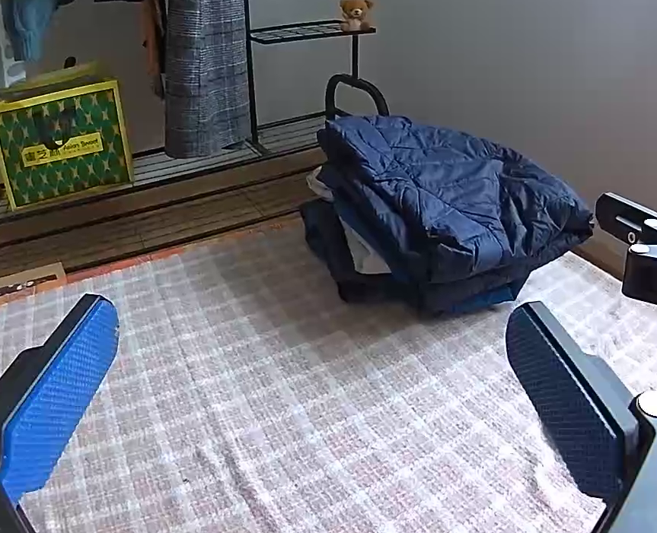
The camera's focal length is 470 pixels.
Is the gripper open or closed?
Open
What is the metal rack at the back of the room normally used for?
It is used for hanging clothes and storing things.
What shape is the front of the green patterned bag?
Roughly rectangular
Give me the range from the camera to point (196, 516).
Looks like 0.386 m.
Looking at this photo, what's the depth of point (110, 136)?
Its depth is about 1.003 m.
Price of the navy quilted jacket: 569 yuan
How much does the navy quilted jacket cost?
569 yuan
